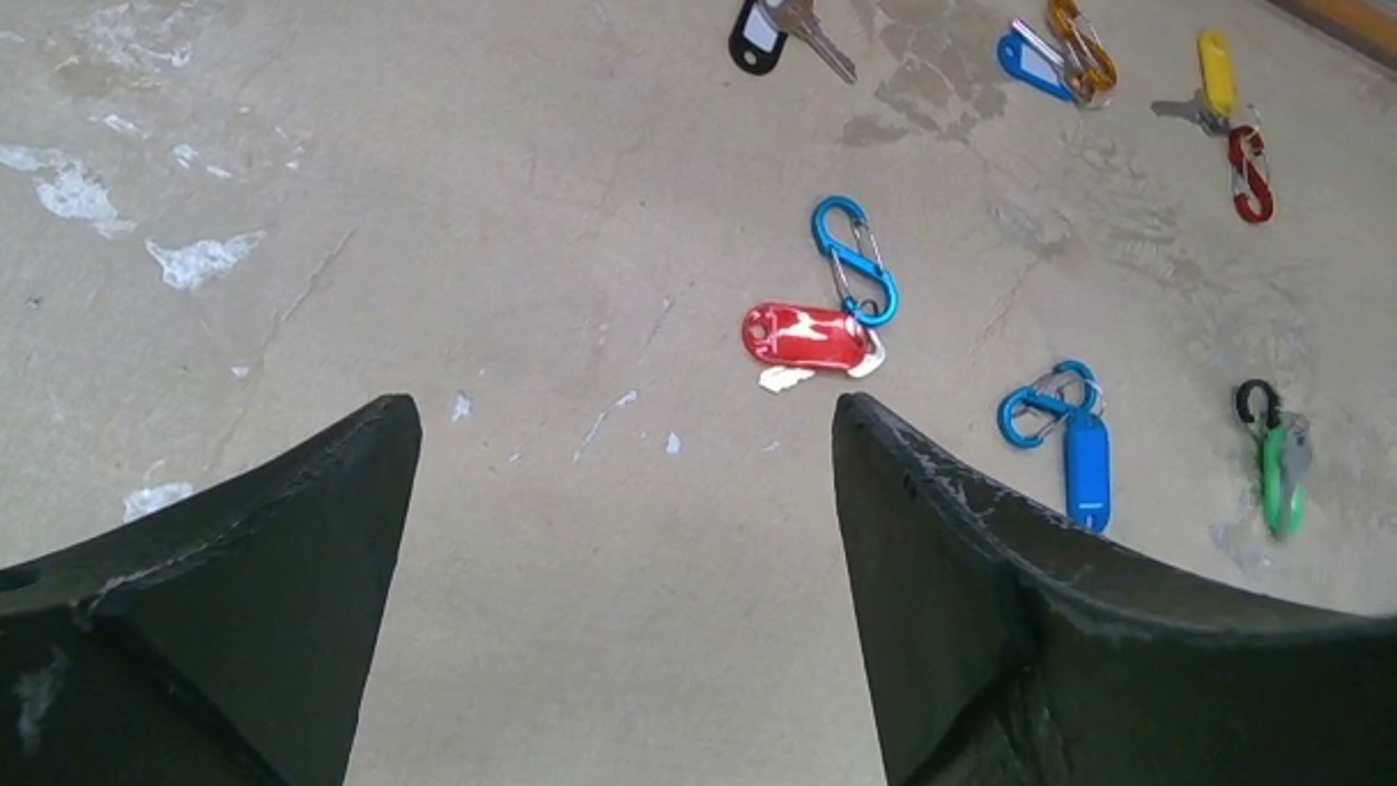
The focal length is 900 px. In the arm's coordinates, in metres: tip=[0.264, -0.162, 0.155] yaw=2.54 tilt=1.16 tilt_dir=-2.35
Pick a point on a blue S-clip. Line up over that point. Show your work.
Blue S-clip: at (858, 258)
Going straight down, the gripper lands at: (468, 472)
Offset right in the picture ≈ 0.140 m
Offset up in the picture ≈ 0.082 m
Picture right, in the arm's axes = (cos(yaw), sin(yaw)) = (cos(2.54), sin(2.54)) = (-0.824, 0.566)
Picture up, in the arm's axes = (-sin(yaw), cos(yaw)) = (-0.566, -0.824)
Move = offset right × picture right + offset up × picture up = 0.140 × (-0.824, 0.566) + 0.082 × (-0.566, -0.824) = (-0.162, 0.012) m
Target = tip + move = (0.264, -0.162) + (-0.162, 0.012) = (0.102, -0.150) m
Distance to move = √((-0.162)² + 0.012²) = 0.162 m
Already lined up (within 0.02 m)? 0.162 ≥ 0.02, so no
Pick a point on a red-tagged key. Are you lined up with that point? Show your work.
Red-tagged key: at (812, 334)
Going straight down, the gripper lands at: (468, 472)
Offset right in the picture ≈ 0.119 m
Offset up in the picture ≈ 0.051 m
Picture right, in the arm's axes = (cos(yaw), sin(yaw)) = (cos(2.54), sin(2.54)) = (-0.824, 0.566)
Picture up, in the arm's axes = (-sin(yaw), cos(yaw)) = (-0.566, -0.824)
Move = offset right × picture right + offset up × picture up = 0.119 × (-0.824, 0.566) + 0.051 × (-0.566, -0.824) = (-0.127, 0.025) m
Target = tip + move = (0.264, -0.162) + (-0.127, 0.025) = (0.137, -0.137) m
Distance to move = √((-0.127)² + 0.025²) = 0.129 m
Lined up (within 0.02 m)? 0.129 ≥ 0.02, so no
